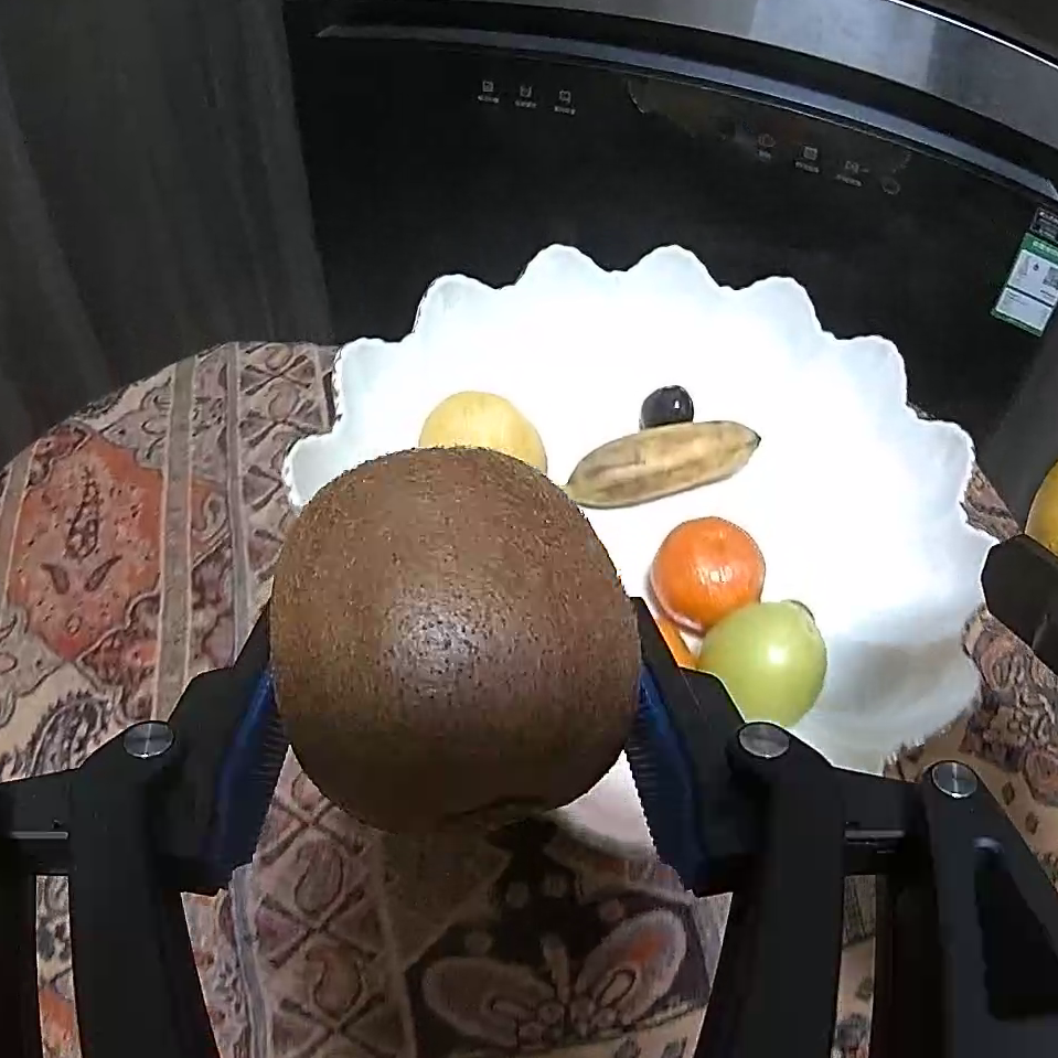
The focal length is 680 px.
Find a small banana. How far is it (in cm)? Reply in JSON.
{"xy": [661, 461], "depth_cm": 29.0}
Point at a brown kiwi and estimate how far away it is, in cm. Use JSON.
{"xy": [452, 616], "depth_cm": 8.3}
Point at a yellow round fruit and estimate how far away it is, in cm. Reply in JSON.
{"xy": [477, 417], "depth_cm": 27.2}
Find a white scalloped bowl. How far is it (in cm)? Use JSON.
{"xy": [851, 491], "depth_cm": 28.3}
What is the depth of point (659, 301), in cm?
33.9
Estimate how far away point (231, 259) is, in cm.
57.1
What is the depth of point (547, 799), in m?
0.086
